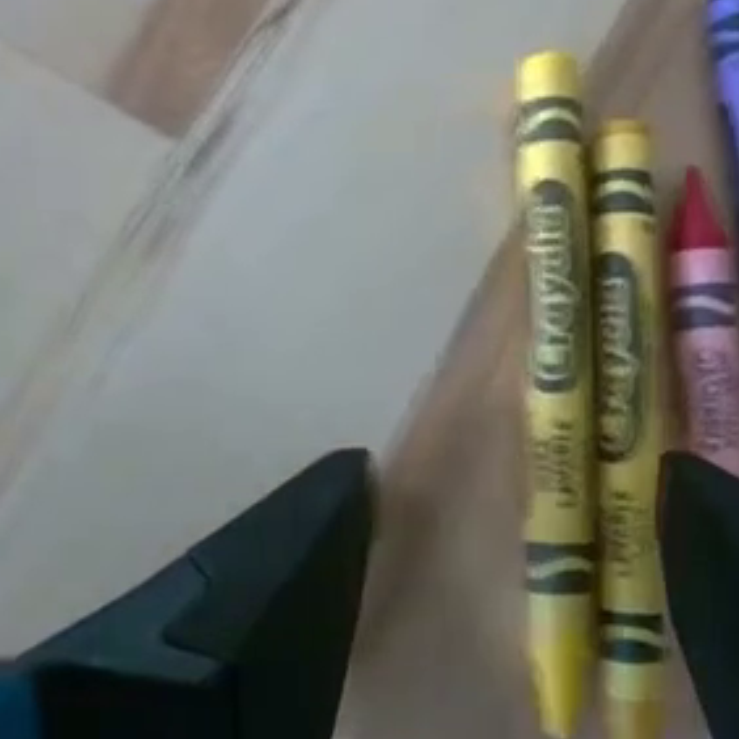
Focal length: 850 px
If this image were mirrored top-to-bottom, would the yellow crayon at (559, 549) then be to the left or right of the red crayon at (711, 349)?
left
From the point of view of a person staring straight into this camera, is the yellow crayon at (559, 549) toward their right or left?
left
